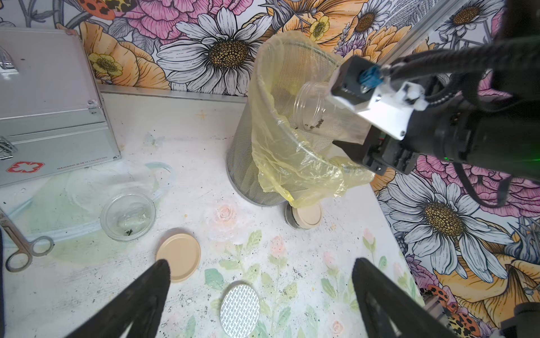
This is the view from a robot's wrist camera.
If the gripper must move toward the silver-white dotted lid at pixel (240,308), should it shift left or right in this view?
left

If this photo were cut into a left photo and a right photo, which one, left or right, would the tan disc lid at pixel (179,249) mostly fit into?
left

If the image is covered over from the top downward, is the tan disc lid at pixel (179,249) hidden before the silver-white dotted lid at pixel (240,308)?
yes

